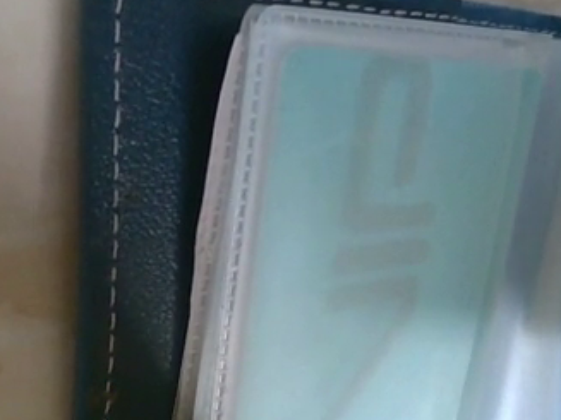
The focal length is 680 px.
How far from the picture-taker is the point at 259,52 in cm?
7.9

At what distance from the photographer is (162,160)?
0.256 feet

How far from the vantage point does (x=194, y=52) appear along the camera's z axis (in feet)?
0.25

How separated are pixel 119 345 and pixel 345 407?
4.1 centimetres

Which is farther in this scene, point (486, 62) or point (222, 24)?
point (486, 62)

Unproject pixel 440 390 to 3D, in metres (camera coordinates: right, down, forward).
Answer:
(0.027, 0.031, 0.121)

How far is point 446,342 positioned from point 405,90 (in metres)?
0.05

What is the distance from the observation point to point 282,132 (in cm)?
8.4

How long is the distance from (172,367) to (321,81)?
0.134 ft

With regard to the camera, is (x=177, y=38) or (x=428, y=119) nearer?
(x=177, y=38)

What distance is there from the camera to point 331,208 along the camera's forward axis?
9.3 centimetres

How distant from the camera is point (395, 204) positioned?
0.10 m

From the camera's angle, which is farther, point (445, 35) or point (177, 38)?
point (445, 35)

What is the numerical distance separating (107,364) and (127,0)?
4.2 centimetres

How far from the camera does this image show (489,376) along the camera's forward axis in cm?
13.0

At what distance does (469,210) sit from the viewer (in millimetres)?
112

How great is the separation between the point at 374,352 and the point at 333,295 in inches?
0.59

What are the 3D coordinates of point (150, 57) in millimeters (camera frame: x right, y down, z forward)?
(-14, -17, 74)

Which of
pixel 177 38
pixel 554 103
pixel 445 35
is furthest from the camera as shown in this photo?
pixel 554 103

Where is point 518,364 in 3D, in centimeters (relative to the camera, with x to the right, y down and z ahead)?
(4.5, 3.0, 13.4)

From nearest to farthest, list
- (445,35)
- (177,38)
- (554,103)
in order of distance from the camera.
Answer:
1. (177,38)
2. (445,35)
3. (554,103)

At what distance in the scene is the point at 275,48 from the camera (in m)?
0.08

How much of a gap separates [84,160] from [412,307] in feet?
0.19
